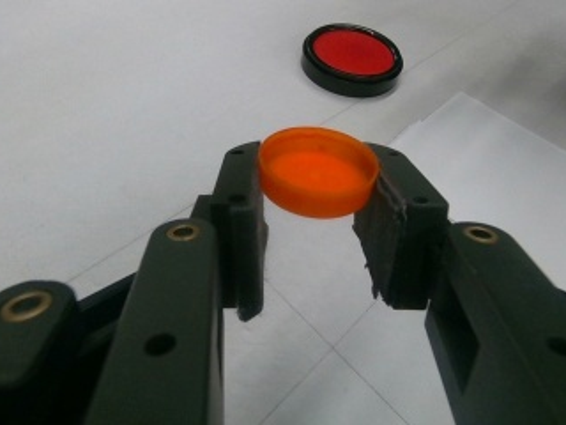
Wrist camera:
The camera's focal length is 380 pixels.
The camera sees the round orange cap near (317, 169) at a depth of 4.4 inches.
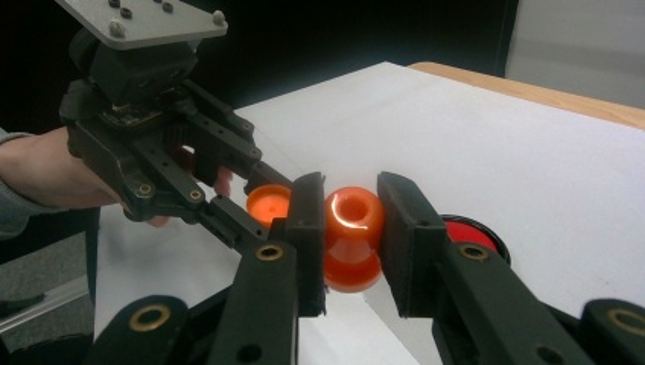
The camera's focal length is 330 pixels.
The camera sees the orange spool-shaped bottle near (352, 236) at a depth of 3.6 inches.
